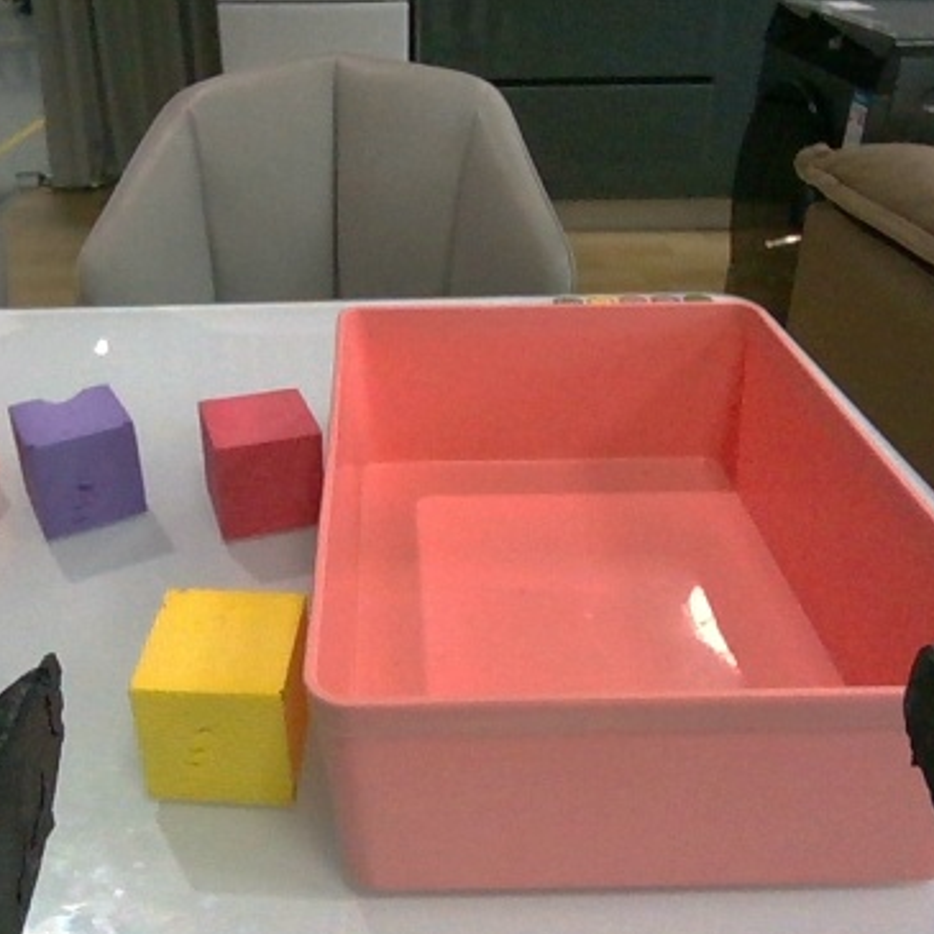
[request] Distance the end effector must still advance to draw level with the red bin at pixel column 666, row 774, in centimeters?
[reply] 16.0 centimeters.
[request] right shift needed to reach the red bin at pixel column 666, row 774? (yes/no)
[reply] Yes.
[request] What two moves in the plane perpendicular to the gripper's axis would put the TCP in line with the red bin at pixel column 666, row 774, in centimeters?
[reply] Right: 9.2 centimeters and down: 18.8 centimeters.
